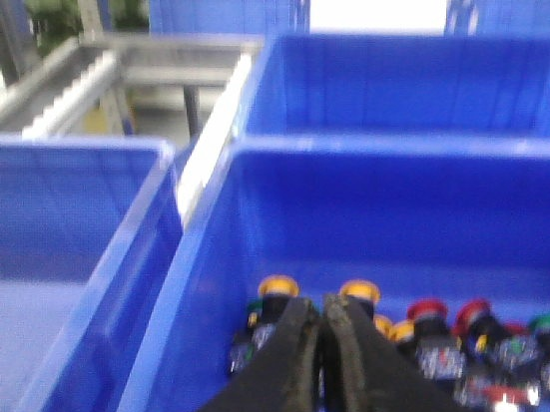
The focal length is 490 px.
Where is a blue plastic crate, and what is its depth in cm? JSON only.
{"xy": [342, 85], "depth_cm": 76.8}
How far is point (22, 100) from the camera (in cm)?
90.0
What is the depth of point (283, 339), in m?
0.10
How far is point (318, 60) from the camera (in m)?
0.75
